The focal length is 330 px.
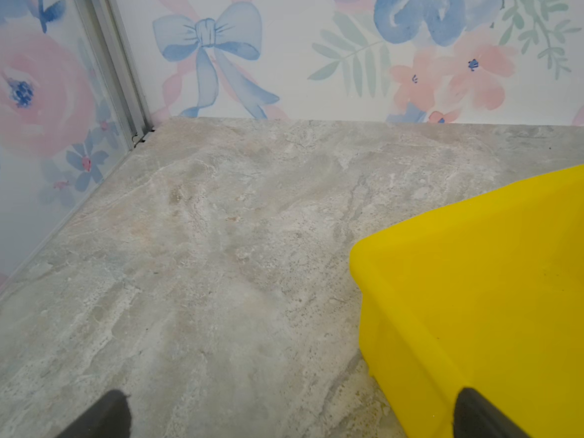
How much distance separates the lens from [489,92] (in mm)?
425

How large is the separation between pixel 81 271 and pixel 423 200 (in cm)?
30.2

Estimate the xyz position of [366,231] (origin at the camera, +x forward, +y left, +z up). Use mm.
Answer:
(289, -64, -10)

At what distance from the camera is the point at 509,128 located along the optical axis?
408mm

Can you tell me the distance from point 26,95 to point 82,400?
0.299 meters

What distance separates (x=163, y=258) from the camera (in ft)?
0.908

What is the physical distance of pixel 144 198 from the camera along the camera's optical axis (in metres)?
0.339

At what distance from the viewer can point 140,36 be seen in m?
0.438

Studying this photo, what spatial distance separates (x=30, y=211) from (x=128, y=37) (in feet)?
0.794

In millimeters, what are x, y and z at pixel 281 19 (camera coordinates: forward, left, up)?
(407, 13, 229)

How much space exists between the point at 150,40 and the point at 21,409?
16.04 inches

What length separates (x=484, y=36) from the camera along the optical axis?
0.390 metres

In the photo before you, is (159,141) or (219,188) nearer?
(219,188)

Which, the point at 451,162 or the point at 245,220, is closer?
the point at 245,220

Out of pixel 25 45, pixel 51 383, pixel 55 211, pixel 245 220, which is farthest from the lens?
pixel 55 211

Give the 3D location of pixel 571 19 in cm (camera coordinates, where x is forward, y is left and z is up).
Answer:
(37.2, -31.4, 20.9)

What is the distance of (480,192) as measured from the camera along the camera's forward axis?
1.053 feet

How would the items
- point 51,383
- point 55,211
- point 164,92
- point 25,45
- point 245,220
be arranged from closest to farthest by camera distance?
point 51,383 < point 245,220 < point 25,45 < point 55,211 < point 164,92

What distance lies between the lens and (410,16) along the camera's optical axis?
388 millimetres

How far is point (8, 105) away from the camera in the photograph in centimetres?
32.1

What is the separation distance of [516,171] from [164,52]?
1.462 ft

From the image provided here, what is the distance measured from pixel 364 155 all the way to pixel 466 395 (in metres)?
0.311

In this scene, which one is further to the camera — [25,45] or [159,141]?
[159,141]
